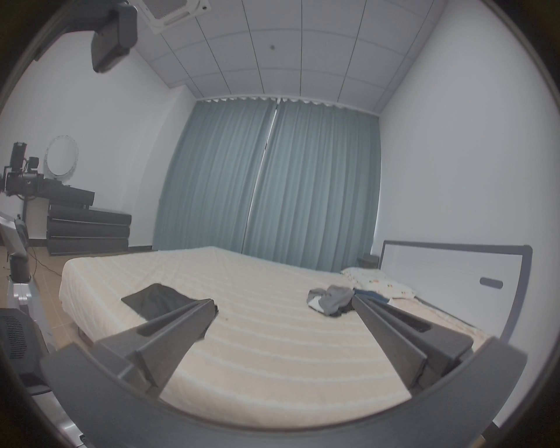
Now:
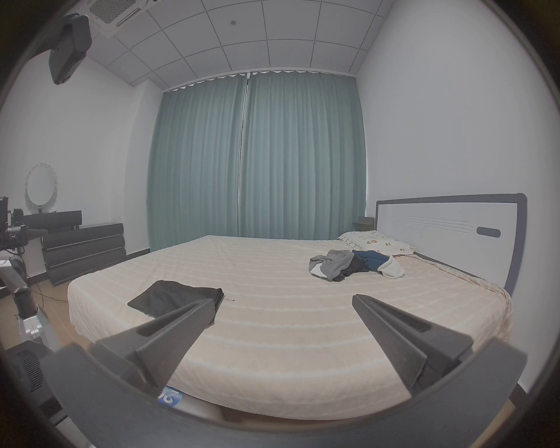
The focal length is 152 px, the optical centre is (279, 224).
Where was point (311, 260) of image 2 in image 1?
[311, 291]
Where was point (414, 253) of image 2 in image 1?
[415, 297]
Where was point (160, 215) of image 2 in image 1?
[170, 216]
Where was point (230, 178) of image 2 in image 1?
[244, 196]
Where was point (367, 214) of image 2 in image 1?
[372, 252]
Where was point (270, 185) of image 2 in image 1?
[281, 209]
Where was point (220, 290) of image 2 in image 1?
[215, 305]
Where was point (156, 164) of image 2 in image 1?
[176, 167]
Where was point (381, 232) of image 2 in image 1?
[384, 271]
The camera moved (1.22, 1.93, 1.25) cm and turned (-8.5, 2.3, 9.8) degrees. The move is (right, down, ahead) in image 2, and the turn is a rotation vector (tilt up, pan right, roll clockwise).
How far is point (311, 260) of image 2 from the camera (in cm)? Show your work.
Match in image 1: (311, 291)
Lens distortion: small
With the camera's turn undone = (311, 291) rotated by (8.5, -2.3, -9.8) degrees = (312, 260)
Parallax in x = 312 − 311 = 1 px, too small to triangulate
Depth by eye ≈ 83.7 cm
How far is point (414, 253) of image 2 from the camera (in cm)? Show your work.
Match in image 1: (415, 297)
Lens distortion: too large to triangulate
Depth by eye ≈ 92.1 cm
